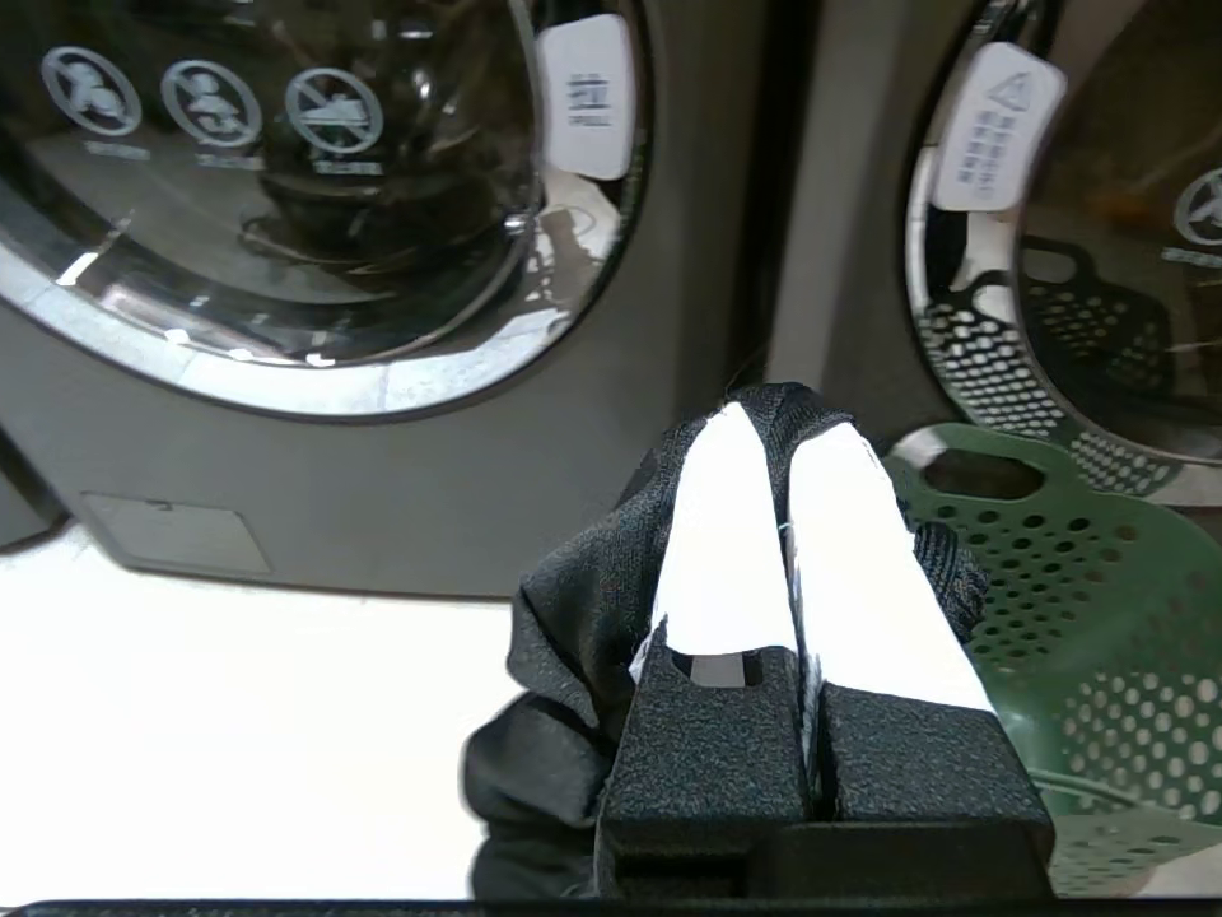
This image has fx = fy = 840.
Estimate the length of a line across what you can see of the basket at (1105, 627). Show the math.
Real size ≈ 29.9 cm
Edge pixels: (1030, 440), (1195, 851)
Apparent size = √((1195 - 1030)² + (851 - 440)²) = 443 px
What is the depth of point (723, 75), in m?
0.509
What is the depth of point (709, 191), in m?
0.565
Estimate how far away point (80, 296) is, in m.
0.603
